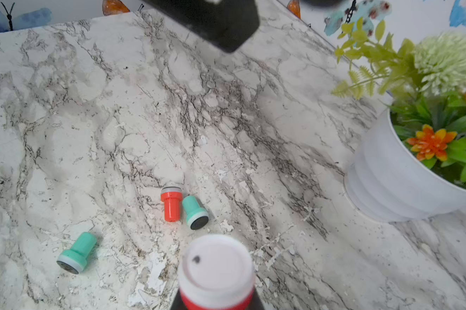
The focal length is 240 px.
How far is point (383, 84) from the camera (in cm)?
26.9
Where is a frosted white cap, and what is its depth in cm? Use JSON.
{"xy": [216, 273], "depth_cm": 7.5}
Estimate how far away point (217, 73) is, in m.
0.439
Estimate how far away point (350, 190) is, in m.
0.326
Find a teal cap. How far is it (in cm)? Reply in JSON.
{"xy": [71, 259], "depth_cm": 22.7}
